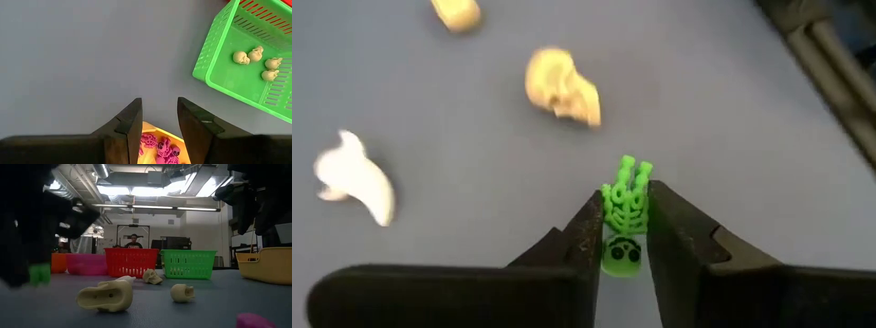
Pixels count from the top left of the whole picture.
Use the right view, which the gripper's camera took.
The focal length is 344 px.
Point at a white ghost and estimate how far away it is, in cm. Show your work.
Pixel: (357, 179)
Edges: (317, 157), (394, 192)
Apparent size = √((394 − 317)² + (192 − 157)²) = 85 px
Real size ≈ 2.9 cm
Depth = focal length × real size ÷ apparent size = 344 × 2.9 ÷ 85 = 11.7 cm
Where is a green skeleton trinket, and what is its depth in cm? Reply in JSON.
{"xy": [625, 212], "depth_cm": 10.0}
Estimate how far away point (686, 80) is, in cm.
14.0
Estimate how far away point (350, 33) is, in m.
0.152
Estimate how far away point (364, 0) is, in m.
0.158
